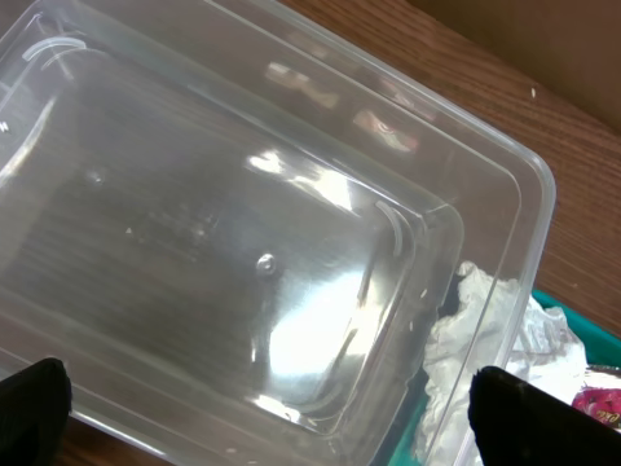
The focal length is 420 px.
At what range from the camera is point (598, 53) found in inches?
12.07

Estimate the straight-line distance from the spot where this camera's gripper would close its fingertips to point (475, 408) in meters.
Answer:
0.05

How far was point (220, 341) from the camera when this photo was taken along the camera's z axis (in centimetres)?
25.7

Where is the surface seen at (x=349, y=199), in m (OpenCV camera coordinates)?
(0.026, -0.022, 0.289)

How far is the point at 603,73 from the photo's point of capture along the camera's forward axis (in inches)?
12.51

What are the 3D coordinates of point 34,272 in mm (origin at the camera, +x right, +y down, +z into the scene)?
(-165, 24, 236)

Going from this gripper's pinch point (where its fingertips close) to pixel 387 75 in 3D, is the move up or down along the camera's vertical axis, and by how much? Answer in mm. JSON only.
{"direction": "up", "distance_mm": 106}

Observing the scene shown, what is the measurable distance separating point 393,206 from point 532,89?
0.15 metres

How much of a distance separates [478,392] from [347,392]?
0.19 m

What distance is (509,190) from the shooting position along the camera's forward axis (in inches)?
8.65

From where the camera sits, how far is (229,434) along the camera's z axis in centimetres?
25.1

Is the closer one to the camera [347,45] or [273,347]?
[347,45]

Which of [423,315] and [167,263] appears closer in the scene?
[167,263]

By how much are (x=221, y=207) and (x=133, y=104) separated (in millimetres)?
89

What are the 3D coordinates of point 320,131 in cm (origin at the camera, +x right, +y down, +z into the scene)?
(0.6, -6.8, 28.2)

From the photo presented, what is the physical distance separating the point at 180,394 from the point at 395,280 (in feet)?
0.51

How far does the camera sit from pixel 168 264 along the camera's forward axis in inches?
10.06

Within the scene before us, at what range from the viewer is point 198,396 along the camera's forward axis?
0.25 metres

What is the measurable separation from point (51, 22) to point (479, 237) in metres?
0.32

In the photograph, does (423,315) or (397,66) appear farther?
(397,66)

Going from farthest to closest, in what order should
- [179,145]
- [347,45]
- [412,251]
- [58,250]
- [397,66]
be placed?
[397,66] > [412,251] > [179,145] > [58,250] > [347,45]

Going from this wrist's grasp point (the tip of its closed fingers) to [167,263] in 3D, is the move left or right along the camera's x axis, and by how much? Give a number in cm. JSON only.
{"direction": "left", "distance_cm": 8.0}

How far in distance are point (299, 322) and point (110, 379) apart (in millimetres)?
119

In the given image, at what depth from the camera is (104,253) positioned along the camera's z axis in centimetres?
24.7

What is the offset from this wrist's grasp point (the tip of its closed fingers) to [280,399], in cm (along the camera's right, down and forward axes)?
(-1.0, 7.0, 16.6)

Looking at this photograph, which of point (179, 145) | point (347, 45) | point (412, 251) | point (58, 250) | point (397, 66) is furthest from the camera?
point (397, 66)

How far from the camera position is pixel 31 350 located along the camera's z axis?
0.23 m
